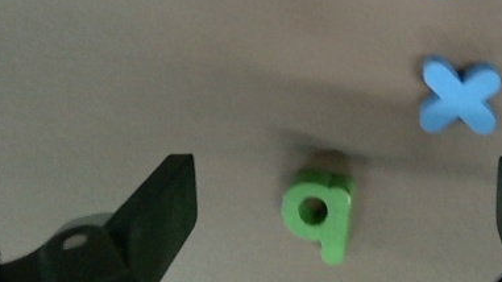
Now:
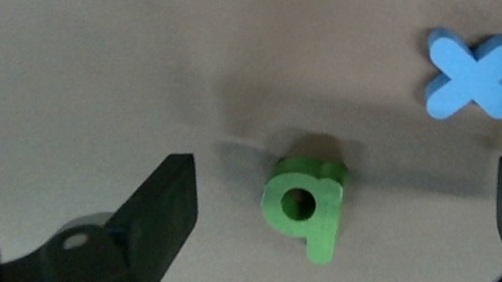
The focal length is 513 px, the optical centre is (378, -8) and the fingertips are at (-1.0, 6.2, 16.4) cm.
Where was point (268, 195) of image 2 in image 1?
[286, 204]
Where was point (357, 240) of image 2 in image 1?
[366, 243]
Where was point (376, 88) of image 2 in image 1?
[377, 108]
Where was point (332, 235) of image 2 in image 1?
[343, 238]
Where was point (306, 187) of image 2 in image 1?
[319, 196]
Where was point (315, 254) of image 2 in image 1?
[329, 256]
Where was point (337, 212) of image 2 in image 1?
[346, 217]
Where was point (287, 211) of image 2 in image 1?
[304, 217]
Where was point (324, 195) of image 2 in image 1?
[335, 203]
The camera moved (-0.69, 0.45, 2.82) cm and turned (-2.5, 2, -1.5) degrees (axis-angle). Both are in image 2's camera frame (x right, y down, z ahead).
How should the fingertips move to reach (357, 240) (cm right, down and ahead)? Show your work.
In image 1: (366, 243)
Lens distortion: small
Corrected for the turn = (366, 243) rotated by (2.5, -2, 1.5) degrees = (342, 216)
Disparity in y = 216 - 240 = -24 px
Pixels from centre = 216 - (-8) = 224 px
Depth = (focal length * move down - pixels from centre * move ahead) / disparity = (513 * 0.45 - 224 * 2.82) / (-24) = (230.85 - 631.68) / (-24) = -400.83 / (-24) = 16.7 cm
Right of the camera = (x - centre x) * depth / focal length = (357 - 378) * 16.7 / 513 = -0.7 cm
Down from the camera = (y - centre y) * depth / focal length = (240 - (-8)) * 16.7 / 513 = 8.1 cm
Offset = (right, down, depth) - fingertips = (-0.7, 8.1, 16.7) - (-1.0, 6.2, 16.4) = (0.3, 1.9, 0.3) cm
Is that point where the fingertips would close? no
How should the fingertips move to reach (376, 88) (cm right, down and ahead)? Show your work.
In image 1: (377, 108)
Lens distortion: small
Corrected for the turn = (377, 108) rotated by (2.5, -2, 1.5) degrees = (356, 84)
Disparity in x = 356 - 376 = -20 px
Pixels from centre = 356 - 378 = -22 px
Depth = (focal length * move right - pixels from centre * move ahead) / disparity = (513 * (-0.69) - (-22) * 2.82) / (-20) = (-353.97 - (-62.04)) / (-20) = -291.93 / (-20) = 14.6 cm
Right of the camera = (x - centre x) * depth / focal length = (376 - 378) * 14.6 / 513 = -0.1 cm
Down from the camera = (y - centre y) * depth / focal length = (88 - (-8)) * 14.6 / 513 = 2.7 cm
Offset = (right, down, depth) - fingertips = (-0.1, 2.7, 14.6) - (-1.0, 6.2, 16.4) = (0.9, -3.5, -1.8) cm
Is that point where the fingertips would close? no
